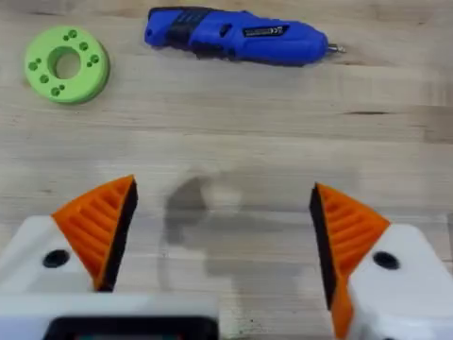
The physical width of the green perforated disc located at (66, 39) comes out to 3.7 inches.
The range from the camera to the green perforated disc located at (66, 39) is 15.6 inches.
